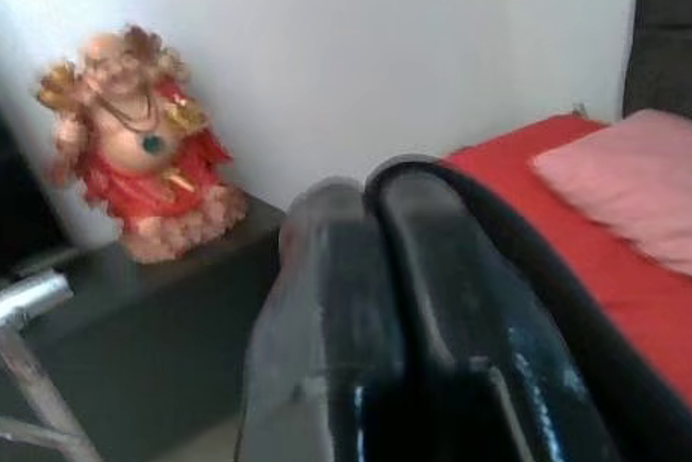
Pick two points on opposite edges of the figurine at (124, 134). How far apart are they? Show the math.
Real span ≈ 38.5 cm
Edges: (83, 49), (182, 253)
Span in pixels = √((182 − 83)² + (253 − 49)²) = 227 px
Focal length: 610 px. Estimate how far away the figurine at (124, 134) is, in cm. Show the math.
Distance = focal length × real span / span in pixels = 610 × 38.5 / 227 = 103.5 cm
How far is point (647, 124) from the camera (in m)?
1.000
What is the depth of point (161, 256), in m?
1.115
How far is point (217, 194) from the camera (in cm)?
114.6
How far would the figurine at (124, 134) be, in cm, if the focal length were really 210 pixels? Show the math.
Distance = focal length × real span / span in pixels = 210 × 38.5 / 227 = 35.6 cm
